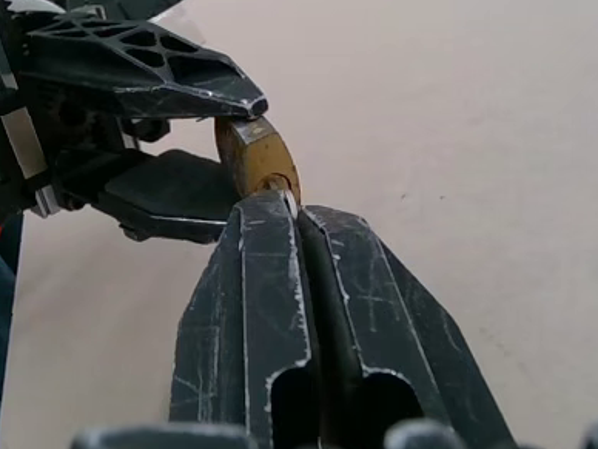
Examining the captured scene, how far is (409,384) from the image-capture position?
6.2 cm

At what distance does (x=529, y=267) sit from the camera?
0.752ft

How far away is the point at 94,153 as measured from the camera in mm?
169

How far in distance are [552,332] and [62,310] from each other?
0.758 feet

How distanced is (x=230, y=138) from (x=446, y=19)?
0.928ft

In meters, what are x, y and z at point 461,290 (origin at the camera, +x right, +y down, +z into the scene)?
(0.060, 0.024, 0.233)

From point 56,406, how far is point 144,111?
0.186 m

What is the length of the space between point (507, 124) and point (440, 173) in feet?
0.131

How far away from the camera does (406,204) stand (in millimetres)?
273

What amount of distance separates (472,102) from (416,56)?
0.202 ft

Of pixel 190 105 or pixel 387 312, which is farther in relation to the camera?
pixel 190 105

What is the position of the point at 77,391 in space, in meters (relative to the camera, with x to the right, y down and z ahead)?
(-0.100, 0.075, 0.271)

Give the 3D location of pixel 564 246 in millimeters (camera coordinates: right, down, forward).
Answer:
(96, 8, 230)

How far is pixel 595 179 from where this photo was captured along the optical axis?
24.4 centimetres

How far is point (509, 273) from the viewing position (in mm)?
230

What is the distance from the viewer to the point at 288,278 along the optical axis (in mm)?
71

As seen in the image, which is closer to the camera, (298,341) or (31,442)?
(298,341)

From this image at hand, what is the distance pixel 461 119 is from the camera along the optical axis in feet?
0.978

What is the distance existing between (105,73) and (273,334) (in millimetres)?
100

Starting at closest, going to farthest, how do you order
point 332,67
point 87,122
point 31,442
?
point 87,122
point 31,442
point 332,67

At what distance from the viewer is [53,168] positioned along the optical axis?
16.8 centimetres

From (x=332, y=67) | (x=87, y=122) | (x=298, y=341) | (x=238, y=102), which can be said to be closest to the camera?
(x=298, y=341)

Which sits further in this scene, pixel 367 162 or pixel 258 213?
pixel 367 162
